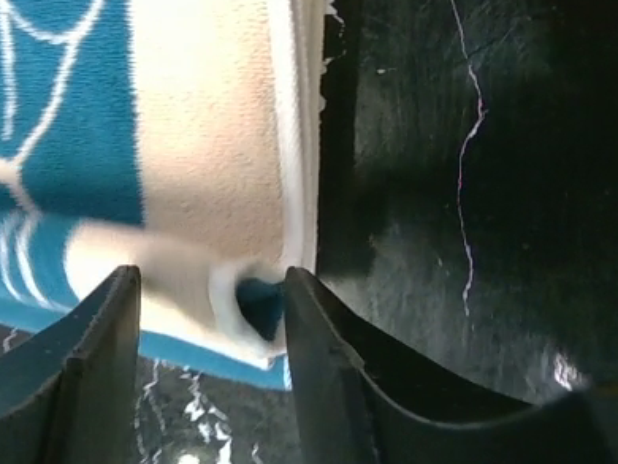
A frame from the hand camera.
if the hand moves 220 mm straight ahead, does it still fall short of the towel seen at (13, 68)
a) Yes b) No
b
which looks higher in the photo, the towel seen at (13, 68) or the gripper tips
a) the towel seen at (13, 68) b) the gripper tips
a
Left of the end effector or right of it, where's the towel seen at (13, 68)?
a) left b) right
a
